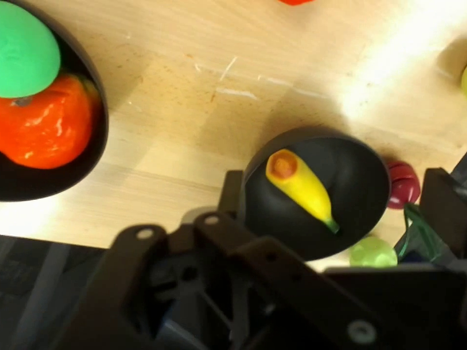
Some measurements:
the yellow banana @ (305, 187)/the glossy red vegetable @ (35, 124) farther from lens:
the yellow banana
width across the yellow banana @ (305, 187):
3.5 cm
